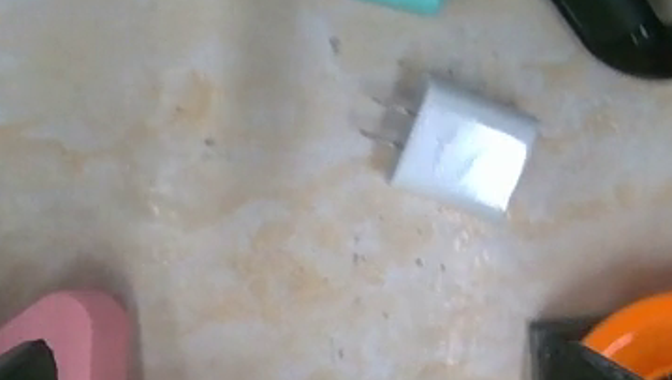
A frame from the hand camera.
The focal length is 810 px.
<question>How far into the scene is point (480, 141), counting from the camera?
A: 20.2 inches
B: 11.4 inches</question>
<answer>B: 11.4 inches</answer>
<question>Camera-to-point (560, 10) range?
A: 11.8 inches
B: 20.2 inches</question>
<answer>A: 11.8 inches</answer>
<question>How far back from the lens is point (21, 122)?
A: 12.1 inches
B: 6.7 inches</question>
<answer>A: 12.1 inches</answer>
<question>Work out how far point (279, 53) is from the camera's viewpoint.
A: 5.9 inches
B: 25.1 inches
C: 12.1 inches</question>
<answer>C: 12.1 inches</answer>
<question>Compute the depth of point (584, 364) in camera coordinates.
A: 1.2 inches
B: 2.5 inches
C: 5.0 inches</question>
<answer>C: 5.0 inches</answer>
